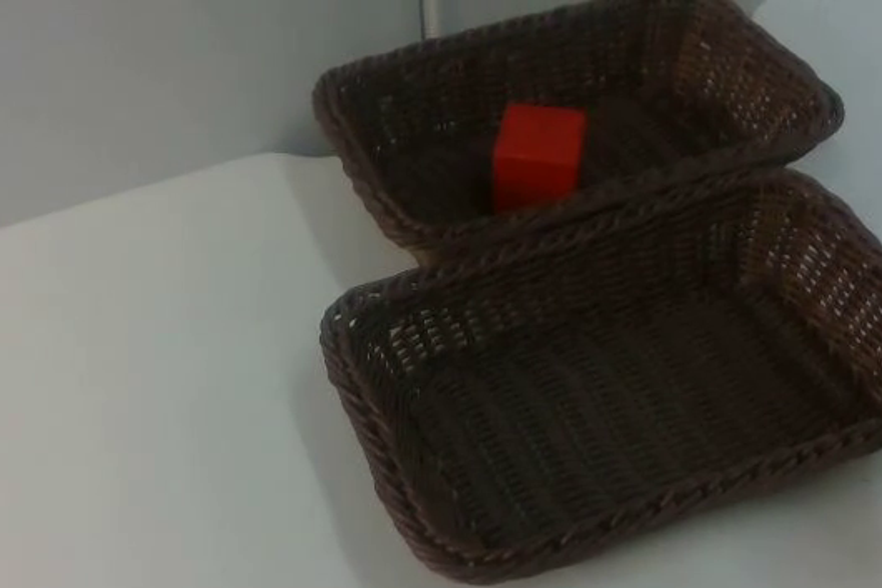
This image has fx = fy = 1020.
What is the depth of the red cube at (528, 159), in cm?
59.5
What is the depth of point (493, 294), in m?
0.557
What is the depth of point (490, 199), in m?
0.656
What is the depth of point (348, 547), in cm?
51.0
